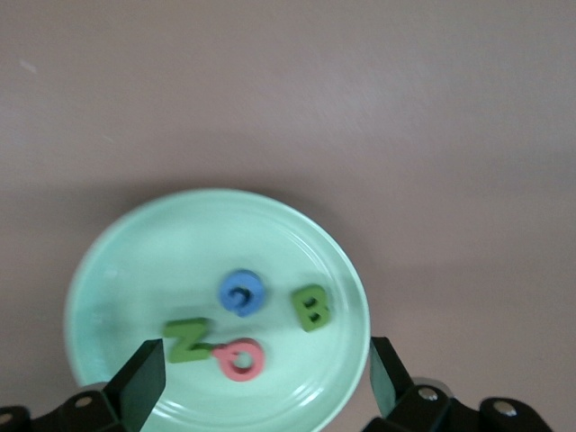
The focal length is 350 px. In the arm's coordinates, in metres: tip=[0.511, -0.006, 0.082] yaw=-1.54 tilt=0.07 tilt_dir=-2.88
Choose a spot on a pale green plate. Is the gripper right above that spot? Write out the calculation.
Pale green plate: pixel (155, 270)
Going straight down, the gripper lands at: (271, 281)
Gap right in the picture ~ -0.081 m
Gap up in the picture ~ 0.009 m
Picture right, in the arm's axes = (cos(yaw), sin(yaw)) = (cos(-1.54), sin(-1.54)) = (0.031, -1.000)
Picture up, in the arm's axes = (-sin(yaw), cos(yaw)) = (1.000, 0.031)
Move = gap right * picture right + gap up * picture up = -0.081 * (0.031, -1.000) + 0.009 * (1.000, 0.031) = (0.006, 0.081) m
Target = tip + move = (0.511, -0.006) + (0.006, 0.081) = (0.517, 0.075) m
Distance to move = sqrt(0.006**2 + 0.081**2) = 0.081 m
Lined up (within 0.02 m)? 0.081 >= 0.02, so no
